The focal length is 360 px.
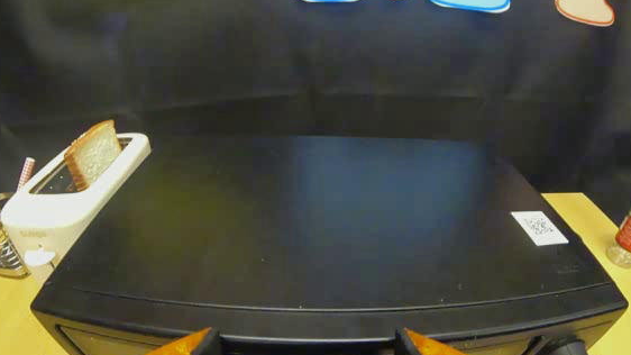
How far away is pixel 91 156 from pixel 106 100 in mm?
277

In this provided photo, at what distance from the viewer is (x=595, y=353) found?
0.27m

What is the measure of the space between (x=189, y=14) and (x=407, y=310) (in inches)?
21.68

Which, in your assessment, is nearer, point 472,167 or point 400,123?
point 472,167

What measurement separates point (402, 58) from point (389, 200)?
0.40 metres

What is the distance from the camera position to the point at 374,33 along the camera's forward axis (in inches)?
20.36

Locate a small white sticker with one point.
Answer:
[539,226]

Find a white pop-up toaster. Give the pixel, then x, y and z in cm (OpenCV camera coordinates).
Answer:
[73, 211], at (-20.8, 3.2, 25.9)

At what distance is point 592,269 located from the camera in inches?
6.35

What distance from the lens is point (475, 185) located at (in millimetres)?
253

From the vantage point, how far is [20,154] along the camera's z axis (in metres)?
0.57

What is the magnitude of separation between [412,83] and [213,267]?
19.54 inches

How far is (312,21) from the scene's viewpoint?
506mm

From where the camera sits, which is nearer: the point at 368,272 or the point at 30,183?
the point at 368,272

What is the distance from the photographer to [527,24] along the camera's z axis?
1.650ft

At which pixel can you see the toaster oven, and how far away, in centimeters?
[330, 251], 18.4 centimeters

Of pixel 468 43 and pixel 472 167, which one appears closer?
pixel 472 167

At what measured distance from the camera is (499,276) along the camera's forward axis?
163 millimetres

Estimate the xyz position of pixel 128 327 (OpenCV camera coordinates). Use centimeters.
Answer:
(-8.3, 7.5, 13.1)

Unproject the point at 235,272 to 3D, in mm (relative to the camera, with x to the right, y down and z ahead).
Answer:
(-39, 53, 168)
